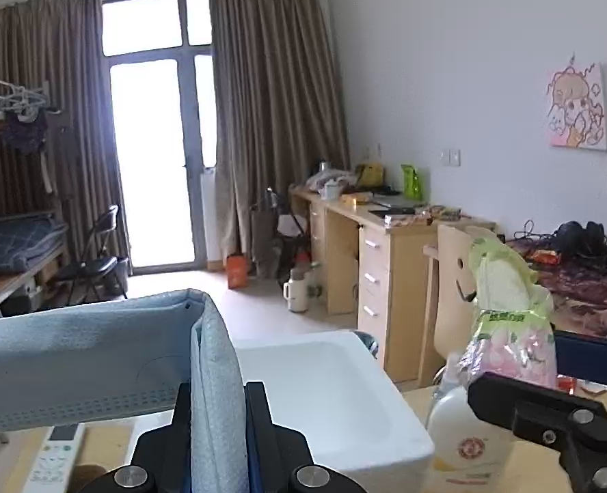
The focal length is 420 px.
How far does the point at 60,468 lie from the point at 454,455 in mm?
390

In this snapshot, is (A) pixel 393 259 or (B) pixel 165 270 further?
(B) pixel 165 270

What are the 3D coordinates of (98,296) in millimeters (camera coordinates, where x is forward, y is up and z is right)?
(2846, -361, -1509)

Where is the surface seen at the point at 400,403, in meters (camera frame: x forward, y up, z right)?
(0.262, -0.102, 0.068)

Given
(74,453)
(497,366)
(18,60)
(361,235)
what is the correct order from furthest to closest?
(18,60) → (361,235) → (74,453) → (497,366)

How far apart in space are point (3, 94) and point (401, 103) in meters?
2.531

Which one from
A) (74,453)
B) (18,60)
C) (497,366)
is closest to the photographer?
(497,366)

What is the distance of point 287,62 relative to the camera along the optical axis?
343.8 cm

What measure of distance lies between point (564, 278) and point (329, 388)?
978 mm

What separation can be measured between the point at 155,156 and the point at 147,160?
0.267ft

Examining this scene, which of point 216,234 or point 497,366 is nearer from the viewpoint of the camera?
point 497,366

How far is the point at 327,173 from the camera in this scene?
3079 millimetres

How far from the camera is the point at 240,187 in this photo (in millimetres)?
3491

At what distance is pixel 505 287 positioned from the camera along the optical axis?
17.0 centimetres

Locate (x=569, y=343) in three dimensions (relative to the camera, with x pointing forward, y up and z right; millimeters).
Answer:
(153, -37, 118)

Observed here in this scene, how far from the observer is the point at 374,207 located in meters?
2.219

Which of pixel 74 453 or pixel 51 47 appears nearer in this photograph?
pixel 74 453

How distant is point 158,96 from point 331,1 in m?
1.804

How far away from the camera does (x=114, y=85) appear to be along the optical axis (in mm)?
3274

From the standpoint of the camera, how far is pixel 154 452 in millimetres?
79

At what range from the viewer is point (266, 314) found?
2763 mm

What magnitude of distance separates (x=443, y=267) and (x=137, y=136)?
304.5 cm

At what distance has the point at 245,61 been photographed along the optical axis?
3.353 metres
